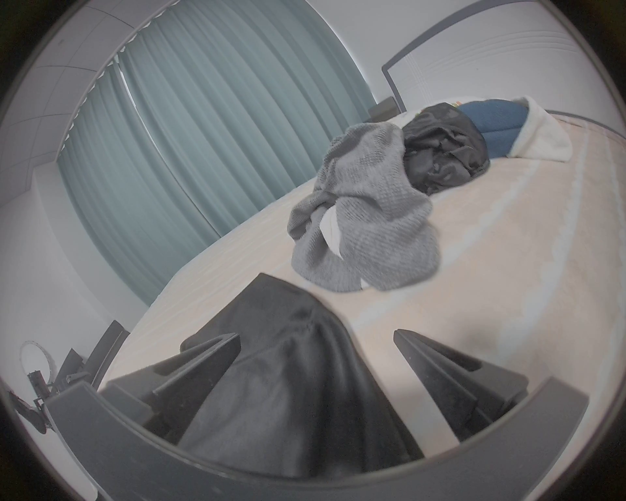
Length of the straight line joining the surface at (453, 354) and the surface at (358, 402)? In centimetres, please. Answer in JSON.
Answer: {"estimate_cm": 5.2}
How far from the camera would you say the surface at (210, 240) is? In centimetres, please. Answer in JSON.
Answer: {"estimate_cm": 137.7}
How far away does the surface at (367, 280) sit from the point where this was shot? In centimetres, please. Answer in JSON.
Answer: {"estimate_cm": 12.9}
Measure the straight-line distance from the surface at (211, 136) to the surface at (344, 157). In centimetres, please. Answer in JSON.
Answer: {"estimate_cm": 138.3}
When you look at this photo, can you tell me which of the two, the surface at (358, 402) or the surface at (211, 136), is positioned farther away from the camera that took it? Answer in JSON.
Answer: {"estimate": "surface at (211, 136)"}
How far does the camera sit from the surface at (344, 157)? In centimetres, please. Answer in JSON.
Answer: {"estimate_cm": 17.0}
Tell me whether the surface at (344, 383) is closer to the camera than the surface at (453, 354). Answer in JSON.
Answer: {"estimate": false}
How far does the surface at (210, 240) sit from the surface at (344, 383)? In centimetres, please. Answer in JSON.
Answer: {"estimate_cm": 160.9}
